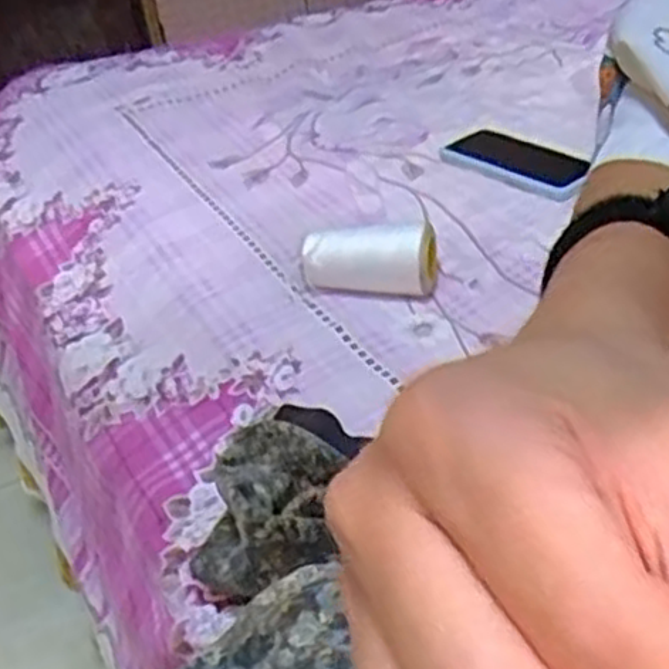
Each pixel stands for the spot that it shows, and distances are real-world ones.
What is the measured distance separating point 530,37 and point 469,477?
1.196 metres

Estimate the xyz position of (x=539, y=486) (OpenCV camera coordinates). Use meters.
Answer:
(0.031, 0.023, 0.136)

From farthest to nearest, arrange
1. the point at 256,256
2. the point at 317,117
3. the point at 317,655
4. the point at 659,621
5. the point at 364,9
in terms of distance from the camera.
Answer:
the point at 364,9 > the point at 317,117 > the point at 256,256 > the point at 317,655 > the point at 659,621

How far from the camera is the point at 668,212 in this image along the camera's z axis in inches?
11.41

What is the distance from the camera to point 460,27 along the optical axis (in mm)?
1276

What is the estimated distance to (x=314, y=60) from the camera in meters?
1.206

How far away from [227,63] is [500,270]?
58.9 centimetres

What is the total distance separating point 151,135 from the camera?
104.3 cm

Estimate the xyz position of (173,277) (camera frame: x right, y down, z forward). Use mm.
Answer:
(-142, -51, 835)

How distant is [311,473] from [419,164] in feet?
1.550

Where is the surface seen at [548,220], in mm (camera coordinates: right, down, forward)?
(197, -104, 831)

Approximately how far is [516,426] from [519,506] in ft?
0.046

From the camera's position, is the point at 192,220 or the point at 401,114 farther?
the point at 401,114

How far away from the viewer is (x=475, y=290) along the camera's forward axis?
2.513 feet

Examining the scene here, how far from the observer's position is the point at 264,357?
719 mm

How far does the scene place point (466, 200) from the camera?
0.883 metres

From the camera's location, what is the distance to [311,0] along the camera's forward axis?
2.351 meters

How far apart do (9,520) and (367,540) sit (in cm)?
116.4

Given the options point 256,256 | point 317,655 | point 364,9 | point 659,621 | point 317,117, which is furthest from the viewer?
point 364,9

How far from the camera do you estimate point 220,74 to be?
1187 millimetres

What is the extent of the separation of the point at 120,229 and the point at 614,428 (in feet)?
2.629

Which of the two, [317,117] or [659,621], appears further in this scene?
[317,117]

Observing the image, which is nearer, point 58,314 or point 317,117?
point 58,314
